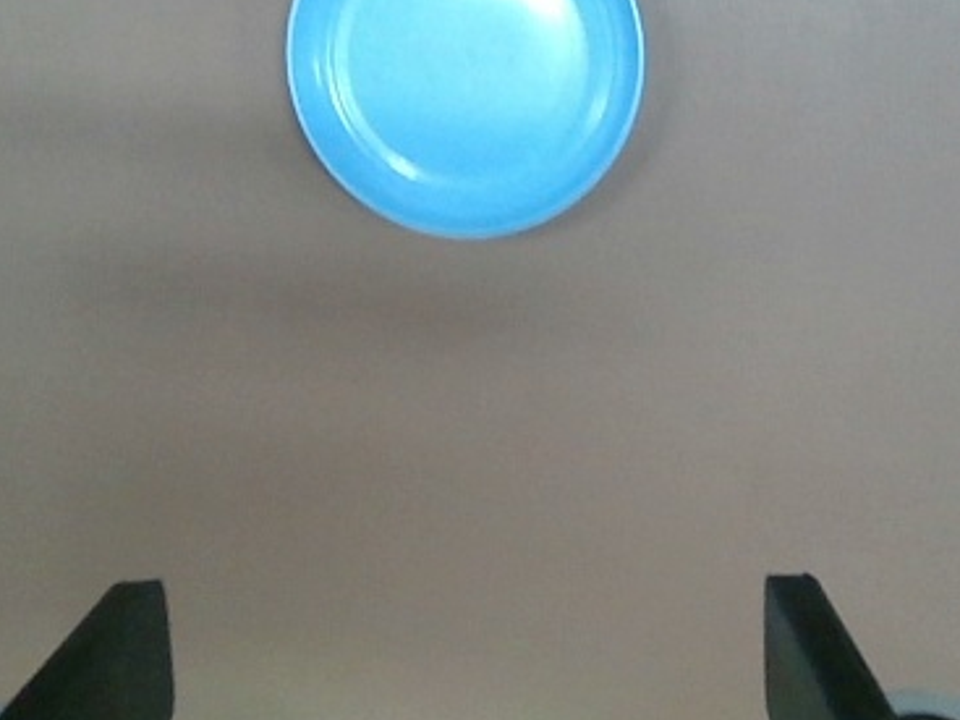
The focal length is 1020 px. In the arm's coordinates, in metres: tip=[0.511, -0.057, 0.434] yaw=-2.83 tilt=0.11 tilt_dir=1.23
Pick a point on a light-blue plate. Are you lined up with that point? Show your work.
Light-blue plate: pixel (466, 40)
Going straight down, the gripper lands at: (557, 182)
Error right in the image ≈ -0.050 m
Error up in the image ≈ 0.079 m
Image right, in the arm's axes = (cos(yaw), sin(yaw)) = (cos(-2.83), sin(-2.83)) = (-0.952, -0.307)
Image up, in the arm's axes = (-sin(yaw), cos(yaw)) = (0.307, -0.952)
Move = error right × image right + error up × image up = -0.050 × (-0.952, -0.307) + 0.079 × (0.307, -0.952) = (0.072, -0.060) m
Target = tip + move = (0.511, -0.057) + (0.072, -0.060) = (0.583, -0.117) m
Distance to move = √(0.072² + (-0.060)²) = 0.094 m
Lined up (within 0.02 m)? 0.094 ≥ 0.02, so no
